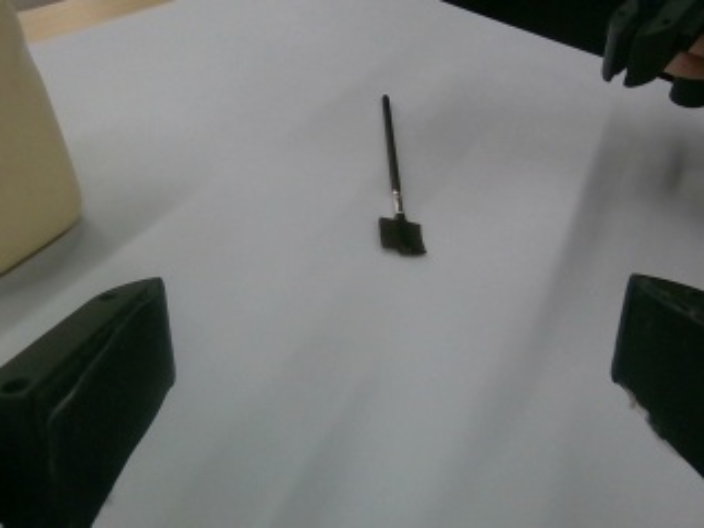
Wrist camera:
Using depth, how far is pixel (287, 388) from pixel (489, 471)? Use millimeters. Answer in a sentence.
The 3D distance between pixel (287, 388) and pixel (489, 471) comes to 88 mm.
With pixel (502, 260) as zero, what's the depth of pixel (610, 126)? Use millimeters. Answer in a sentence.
The front-to-back separation from pixel (502, 260) back to pixel (610, 126) is 115 mm.
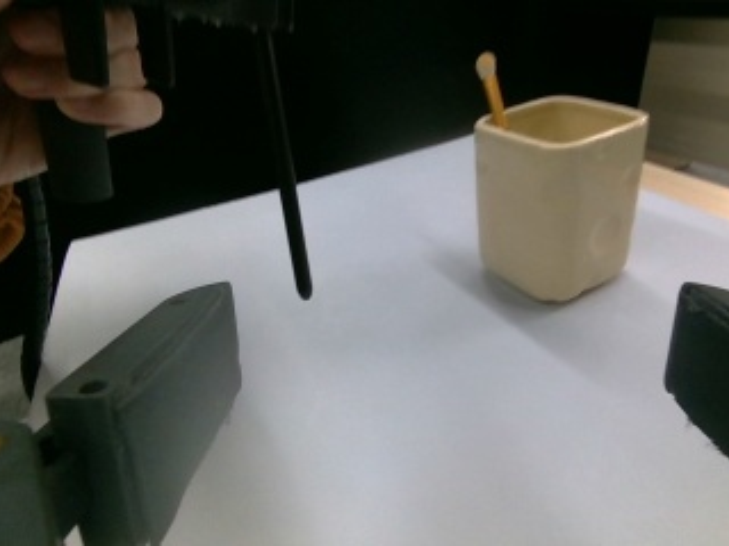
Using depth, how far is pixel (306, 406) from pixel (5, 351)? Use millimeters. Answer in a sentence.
The 3D distance between pixel (306, 406) and pixel (5, 351) comes to 1672 mm.
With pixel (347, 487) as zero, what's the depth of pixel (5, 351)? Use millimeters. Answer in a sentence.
The front-to-back separation from pixel (347, 487) back to pixel (5, 351) is 1350 mm.
